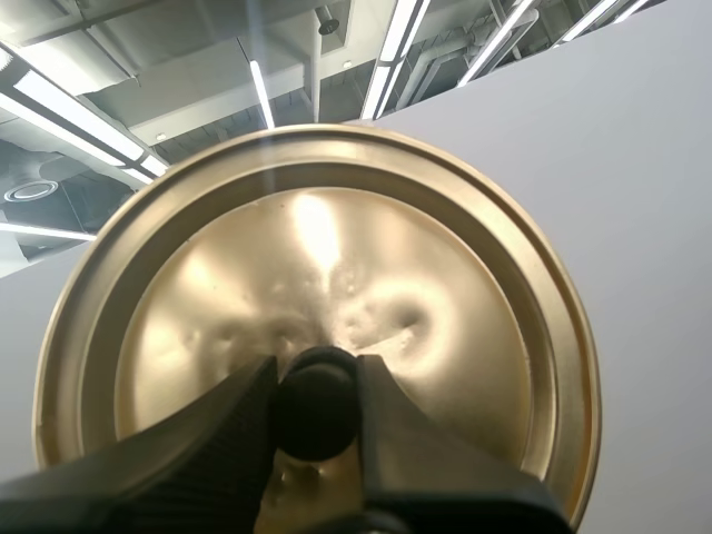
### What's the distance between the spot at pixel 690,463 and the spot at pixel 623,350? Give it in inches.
I'd say 4.9 in.

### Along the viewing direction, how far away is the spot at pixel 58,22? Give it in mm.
Estimated at 1865 mm.

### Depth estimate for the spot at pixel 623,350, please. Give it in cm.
39.5 cm, roughly.

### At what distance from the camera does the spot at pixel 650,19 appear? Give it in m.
That's 0.400 m.

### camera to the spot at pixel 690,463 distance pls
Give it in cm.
About 40.1 cm from the camera.

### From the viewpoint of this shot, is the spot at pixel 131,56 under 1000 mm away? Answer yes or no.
No.

